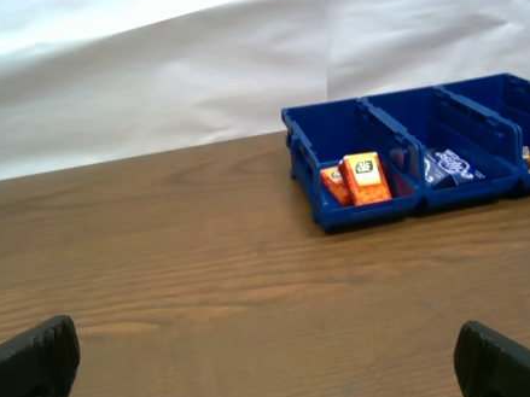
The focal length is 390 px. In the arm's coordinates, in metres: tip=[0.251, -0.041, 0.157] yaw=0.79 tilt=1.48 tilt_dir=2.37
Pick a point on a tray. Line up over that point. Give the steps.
Tray: at (448, 117)
Where the gripper would land: below the image
Error right in the image ≈ 0.191 m
Error up in the image ≈ 0.393 m
Image right, in the arm's axes = (cos(yaw), sin(yaw)) = (cos(0.79), sin(0.79)) = (0.704, 0.710)
Image up, in the arm's axes = (-sin(yaw), cos(yaw)) = (-0.710, 0.704)
Move = error right × image right + error up × image up = 0.191 × (0.704, 0.710) + 0.393 × (-0.710, 0.704) = (-0.145, 0.412) m
Target = tip + move = (0.251, -0.041) + (-0.145, 0.412) = (0.106, 0.371) m
Distance to move = √((-0.145)² + 0.412²) = 0.437 m
Lined up before the move (within 0.02 m)? 0.437 ≥ 0.02, so no
